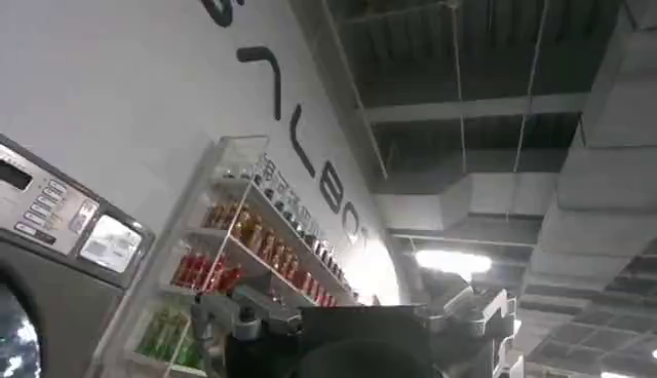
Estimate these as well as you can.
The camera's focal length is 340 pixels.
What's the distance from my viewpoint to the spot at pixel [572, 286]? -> The spot at pixel [572, 286] sits about 5.14 metres away.
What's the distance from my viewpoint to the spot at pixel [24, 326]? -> The spot at pixel [24, 326] sits about 0.55 metres away.
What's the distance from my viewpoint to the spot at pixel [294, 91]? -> The spot at pixel [294, 91] sits about 2.90 metres away.
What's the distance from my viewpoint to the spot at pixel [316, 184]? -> The spot at pixel [316, 184] sits about 3.32 metres away.
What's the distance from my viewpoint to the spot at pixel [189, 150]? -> The spot at pixel [189, 150] sits about 1.89 metres away.
